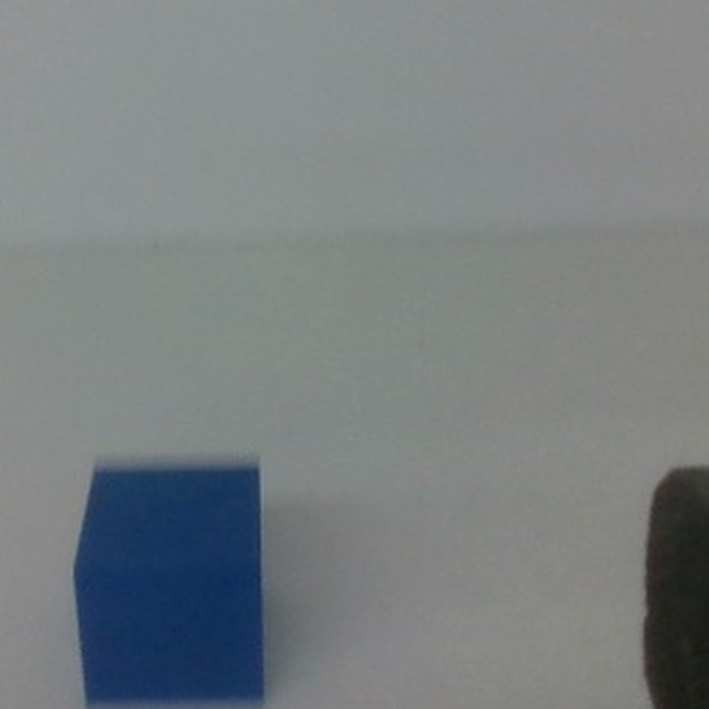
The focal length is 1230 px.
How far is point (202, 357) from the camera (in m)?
0.543
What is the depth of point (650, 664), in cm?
11.8
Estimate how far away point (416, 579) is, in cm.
40.2
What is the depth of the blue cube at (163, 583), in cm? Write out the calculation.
Actual size: about 4.9 cm
Endpoints: (74, 585), (261, 582)
Apparent size = sqrt((261 - 74)^2 + (585 - 582)^2) = 187 px
Depth = focal length * actual size / apparent size = 1230 * 4.9 / 187 = 32.2 cm
